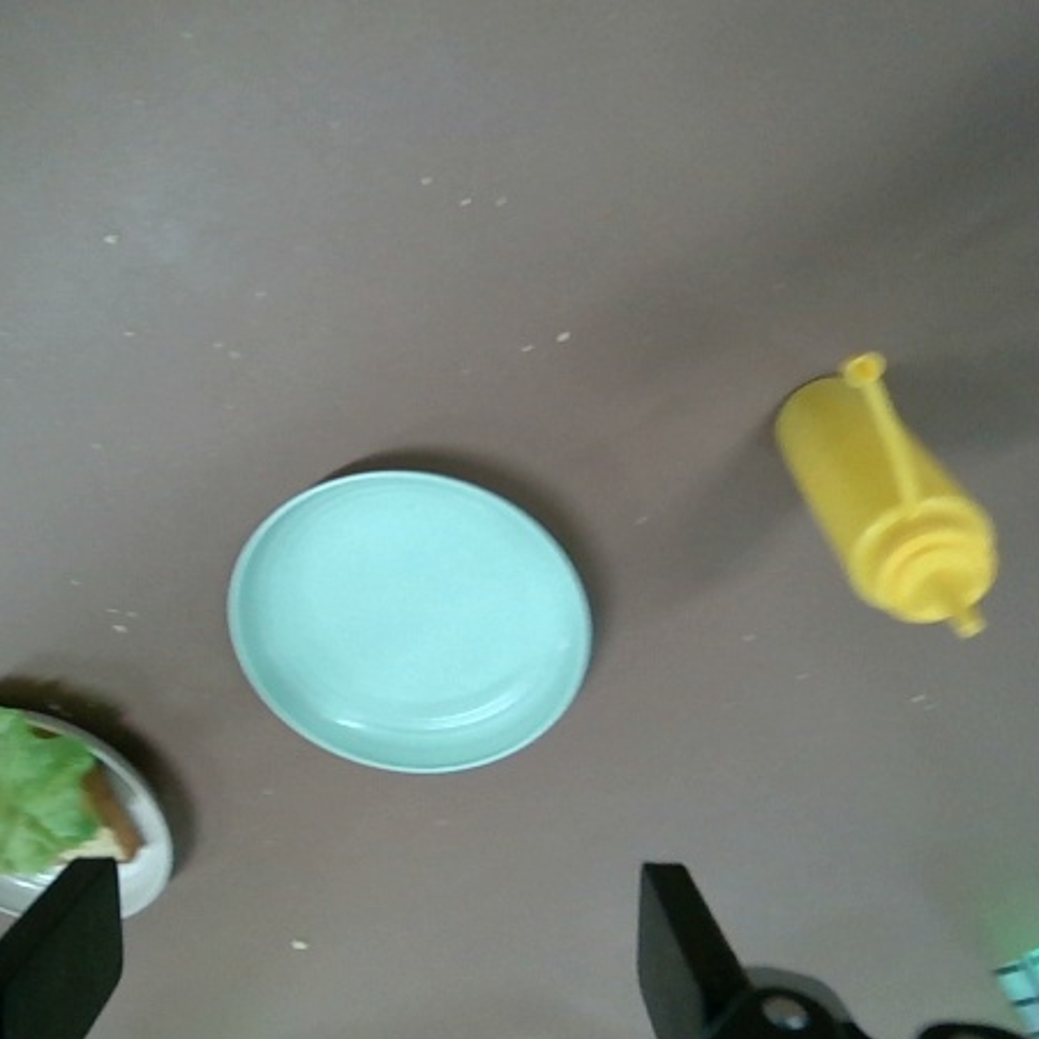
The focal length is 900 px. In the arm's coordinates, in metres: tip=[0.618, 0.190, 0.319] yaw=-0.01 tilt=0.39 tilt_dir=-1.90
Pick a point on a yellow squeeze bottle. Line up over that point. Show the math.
Yellow squeeze bottle: at (908, 536)
Where the gripper would land: (500, 381)
Offset right in the image ≈ 0.150 m
Offset up in the image ≈ -0.007 m
Image right, in the arm's axes = (cos(yaw), sin(yaw)) = (cos(-0.01), sin(-0.01)) = (1.000, -0.010)
Image up, in the arm's axes = (-sin(yaw), cos(yaw)) = (0.010, 1.000)
Move = offset right × image right + offset up × image up = 0.150 × (1.000, -0.010) + (-0.007) × (0.010, 1.000) = (0.150, -0.009) m
Target = tip + move = (0.618, 0.190) + (0.150, -0.009) = (0.768, 0.181) m
Length of the move = √(0.150² + (-0.009)²) = 0.150 m
Lined up before the move (within 0.02 m)? 0.150 ≥ 0.02, so no
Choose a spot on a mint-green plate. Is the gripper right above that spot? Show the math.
Mint-green plate: at (409, 622)
Where the gripper would land: (500, 381)
Offset right in the image ≈ -0.050 m
Offset up in the image ≈ -0.143 m
Image right, in the arm's axes = (cos(yaw), sin(yaw)) = (cos(-0.01), sin(-0.01)) = (1.000, -0.010)
Image up, in the arm's axes = (-sin(yaw), cos(yaw)) = (0.010, 1.000)
Move = offset right × image right + offset up × image up = -0.050 × (1.000, -0.010) + (-0.143) × (0.010, 1.000) = (-0.051, -0.142) m
Target = tip + move = (0.618, 0.190) + (-0.051, -0.142) = (0.567, 0.048) m
Length of the move = √((-0.051)² + (-0.142)²) = 0.151 m
Lined up (within 0.02 m)? 0.151 ≥ 0.02, so no
